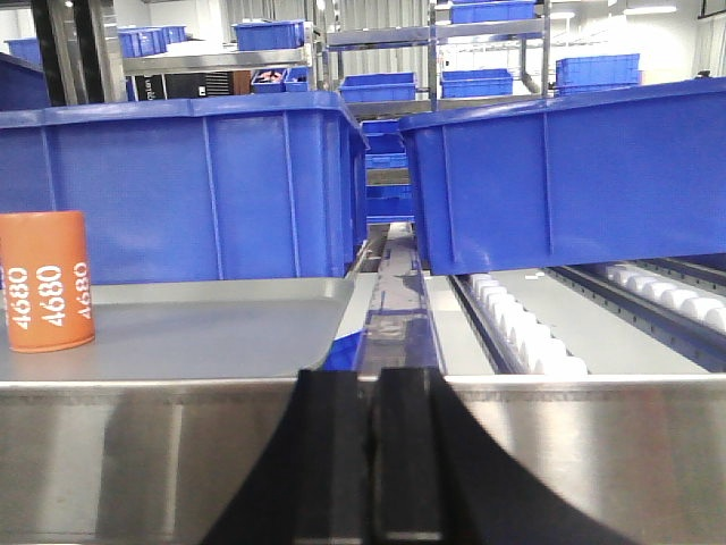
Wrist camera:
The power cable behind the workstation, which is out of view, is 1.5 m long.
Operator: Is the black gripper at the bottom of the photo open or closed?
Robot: The gripper is closed.
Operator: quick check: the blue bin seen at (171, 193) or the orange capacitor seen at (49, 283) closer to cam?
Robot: orange capacitor
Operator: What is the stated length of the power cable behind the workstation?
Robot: The power cable is stated to be 1.5 m long.
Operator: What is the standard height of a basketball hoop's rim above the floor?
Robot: 10 feet (about 3.05 m)
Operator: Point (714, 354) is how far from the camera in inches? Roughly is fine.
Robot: 14
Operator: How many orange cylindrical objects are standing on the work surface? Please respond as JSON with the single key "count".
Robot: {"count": 1}
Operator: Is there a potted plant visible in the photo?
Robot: No, there is no potted plant visible in the photo.
